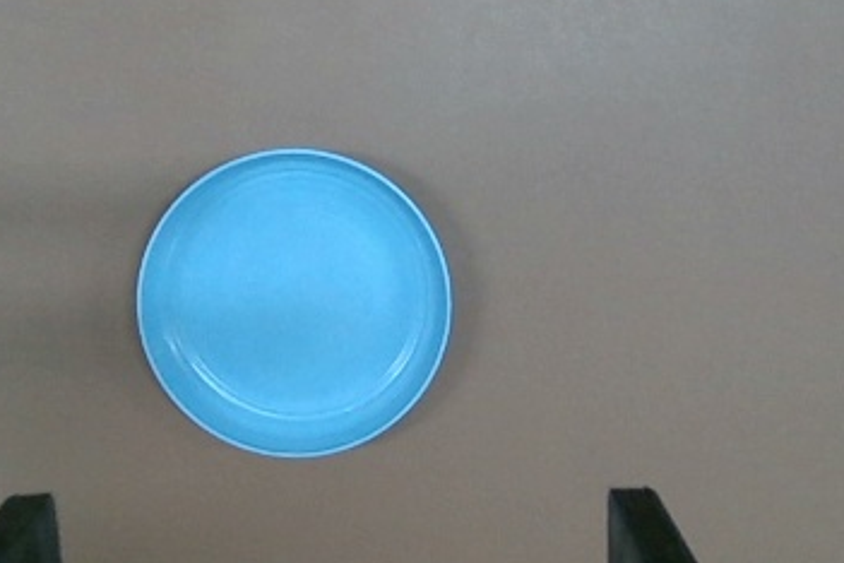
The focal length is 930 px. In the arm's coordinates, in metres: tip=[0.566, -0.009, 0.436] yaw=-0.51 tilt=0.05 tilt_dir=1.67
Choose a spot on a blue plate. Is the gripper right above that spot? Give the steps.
Blue plate: at (296, 301)
Spot straight below the gripper: (392, 206)
Error right in the picture ~ -0.062 m
Error up in the picture ~ -0.062 m
Picture right, in the arm's axes = (cos(yaw), sin(yaw)) = (cos(-0.51), sin(-0.51)) = (0.873, -0.488)
Picture up, in the arm's axes = (-sin(yaw), cos(yaw)) = (0.488, 0.873)
Move = error right * picture right + error up * picture up = -0.062 * (0.873, -0.488) + (-0.062) * (0.488, 0.873) = (-0.084, -0.024) m
Target = tip + move = (0.566, -0.009) + (-0.084, -0.024) = (0.482, -0.033) m
Length of the move = sqrt((-0.084)**2 + (-0.024)**2) = 0.087 m
Lined up (within 0.02 m)? 0.087 >= 0.02, so no
